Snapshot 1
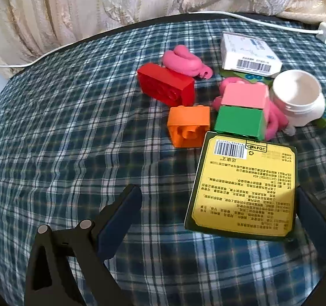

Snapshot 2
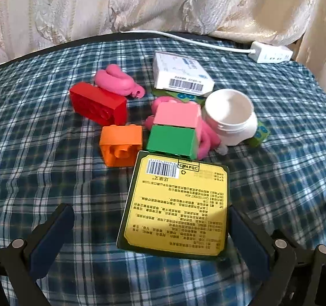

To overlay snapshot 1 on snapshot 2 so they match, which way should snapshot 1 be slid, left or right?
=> left
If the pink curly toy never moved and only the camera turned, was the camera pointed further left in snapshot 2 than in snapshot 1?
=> no
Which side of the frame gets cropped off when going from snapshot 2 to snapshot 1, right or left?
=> right
